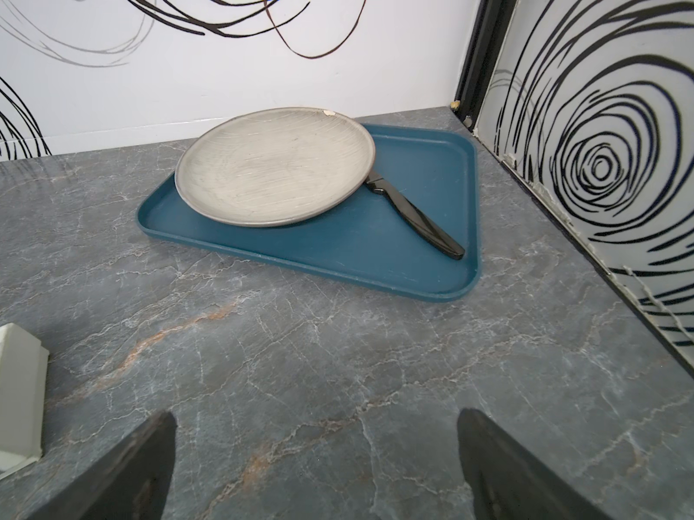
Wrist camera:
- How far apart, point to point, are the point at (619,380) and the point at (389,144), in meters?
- 0.28 m
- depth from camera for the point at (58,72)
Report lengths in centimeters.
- 33 cm
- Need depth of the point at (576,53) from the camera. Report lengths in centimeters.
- 30 cm
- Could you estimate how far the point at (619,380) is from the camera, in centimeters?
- 19 cm
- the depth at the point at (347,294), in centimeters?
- 22 cm
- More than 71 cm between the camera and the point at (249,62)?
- no
